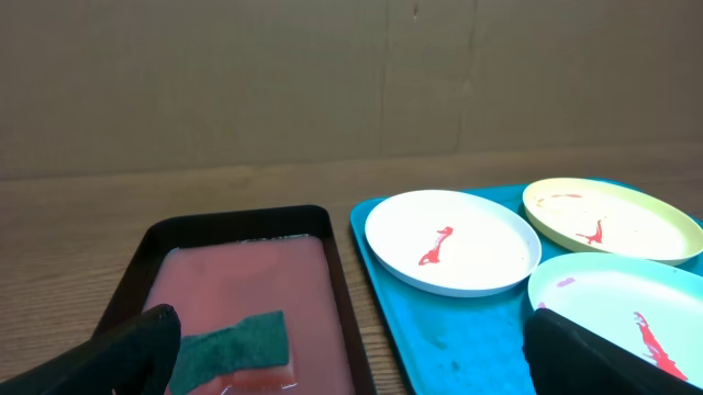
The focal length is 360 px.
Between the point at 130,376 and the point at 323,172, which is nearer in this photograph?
the point at 130,376

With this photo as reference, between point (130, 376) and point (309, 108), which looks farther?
point (309, 108)

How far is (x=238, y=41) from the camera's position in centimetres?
51.6

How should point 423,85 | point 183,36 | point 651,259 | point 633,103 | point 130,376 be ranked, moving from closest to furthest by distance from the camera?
point 130,376 < point 651,259 < point 183,36 < point 423,85 < point 633,103

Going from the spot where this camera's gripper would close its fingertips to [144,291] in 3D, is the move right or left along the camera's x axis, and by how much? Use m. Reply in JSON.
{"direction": "left", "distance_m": 0.193}

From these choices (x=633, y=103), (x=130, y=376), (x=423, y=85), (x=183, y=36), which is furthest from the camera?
(x=633, y=103)

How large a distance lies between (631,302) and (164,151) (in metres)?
0.636

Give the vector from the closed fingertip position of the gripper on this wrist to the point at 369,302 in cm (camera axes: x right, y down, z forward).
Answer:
(1.6, 6.3, 23.6)

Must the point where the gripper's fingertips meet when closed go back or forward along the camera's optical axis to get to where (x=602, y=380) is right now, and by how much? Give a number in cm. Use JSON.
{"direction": "back", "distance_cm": 2.8}

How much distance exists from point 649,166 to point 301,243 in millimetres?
598

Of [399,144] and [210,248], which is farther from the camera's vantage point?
[399,144]

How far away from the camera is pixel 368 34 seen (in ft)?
1.761

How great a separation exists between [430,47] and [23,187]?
2.161 ft

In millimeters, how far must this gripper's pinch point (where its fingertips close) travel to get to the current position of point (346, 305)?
211

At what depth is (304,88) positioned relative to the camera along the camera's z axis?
56.0 cm

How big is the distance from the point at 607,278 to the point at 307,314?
0.954ft

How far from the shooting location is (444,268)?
36.5 cm

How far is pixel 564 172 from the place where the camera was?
573mm

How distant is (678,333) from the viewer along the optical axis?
288 mm

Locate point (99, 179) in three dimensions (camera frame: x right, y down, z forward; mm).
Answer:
(-401, -30, 559)

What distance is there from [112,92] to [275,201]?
11.68 inches

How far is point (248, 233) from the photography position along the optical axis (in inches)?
15.80

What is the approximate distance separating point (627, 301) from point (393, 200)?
0.832 feet

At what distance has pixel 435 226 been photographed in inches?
16.89

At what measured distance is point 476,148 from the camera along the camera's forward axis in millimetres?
650

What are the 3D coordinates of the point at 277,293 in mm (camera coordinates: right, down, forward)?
(-71, 89, 335)

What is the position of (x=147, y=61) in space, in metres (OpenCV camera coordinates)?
(-0.297, -0.198, 0.511)
